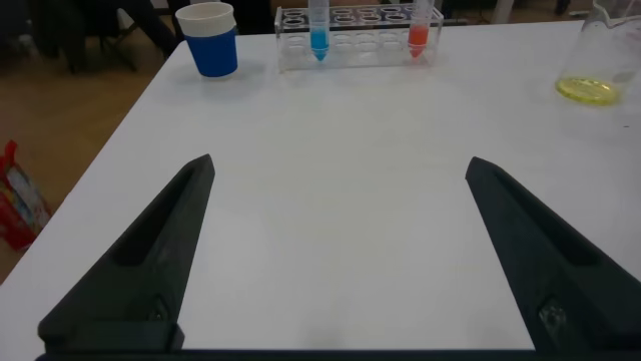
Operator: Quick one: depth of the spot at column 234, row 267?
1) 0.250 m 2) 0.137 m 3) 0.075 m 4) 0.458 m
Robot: 1
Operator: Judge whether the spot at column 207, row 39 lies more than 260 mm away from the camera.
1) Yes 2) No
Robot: 1
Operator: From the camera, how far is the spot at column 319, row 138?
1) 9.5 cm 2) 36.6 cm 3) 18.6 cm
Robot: 2
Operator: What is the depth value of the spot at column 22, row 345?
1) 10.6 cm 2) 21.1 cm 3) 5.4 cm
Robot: 2
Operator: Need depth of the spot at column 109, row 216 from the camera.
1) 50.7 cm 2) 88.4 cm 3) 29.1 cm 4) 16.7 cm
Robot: 3
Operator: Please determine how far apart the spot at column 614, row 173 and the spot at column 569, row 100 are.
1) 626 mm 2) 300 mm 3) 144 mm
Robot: 3
